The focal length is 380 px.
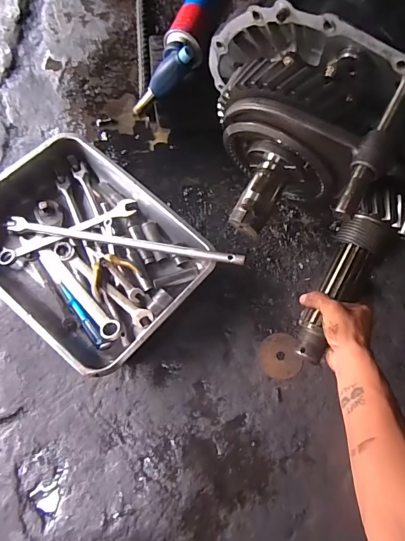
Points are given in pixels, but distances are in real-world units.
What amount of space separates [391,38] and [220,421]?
563 mm

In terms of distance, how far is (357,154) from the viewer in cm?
39.9

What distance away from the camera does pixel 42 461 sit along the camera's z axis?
1.961 ft

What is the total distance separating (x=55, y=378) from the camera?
0.641 metres

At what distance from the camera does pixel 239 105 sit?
1.516ft

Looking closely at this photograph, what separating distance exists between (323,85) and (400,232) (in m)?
0.219

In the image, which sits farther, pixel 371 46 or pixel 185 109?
pixel 185 109

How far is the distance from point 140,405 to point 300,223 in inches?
17.33

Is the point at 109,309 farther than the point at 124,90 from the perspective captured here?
No

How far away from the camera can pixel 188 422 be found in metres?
0.609

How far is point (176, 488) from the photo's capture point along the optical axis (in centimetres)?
57.5

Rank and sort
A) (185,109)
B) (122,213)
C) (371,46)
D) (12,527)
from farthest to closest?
(185,109) > (122,213) > (12,527) > (371,46)

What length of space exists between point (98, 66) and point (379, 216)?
677 millimetres

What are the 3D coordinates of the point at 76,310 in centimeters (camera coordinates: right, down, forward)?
(-20.4, 6.9, 66.1)

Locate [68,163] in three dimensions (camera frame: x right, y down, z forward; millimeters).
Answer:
(-240, -197, 746)

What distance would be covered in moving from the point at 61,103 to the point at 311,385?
29.19 inches

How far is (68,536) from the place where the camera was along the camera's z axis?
1.825 feet

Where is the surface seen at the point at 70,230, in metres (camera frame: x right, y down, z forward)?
(-0.226, -0.068, 0.707)

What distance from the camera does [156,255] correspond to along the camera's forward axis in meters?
0.695

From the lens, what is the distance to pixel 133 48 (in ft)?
2.826

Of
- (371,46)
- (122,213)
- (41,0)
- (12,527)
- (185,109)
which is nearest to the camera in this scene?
(371,46)

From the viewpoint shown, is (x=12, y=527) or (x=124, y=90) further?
(x=124, y=90)

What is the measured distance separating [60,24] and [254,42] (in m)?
0.596
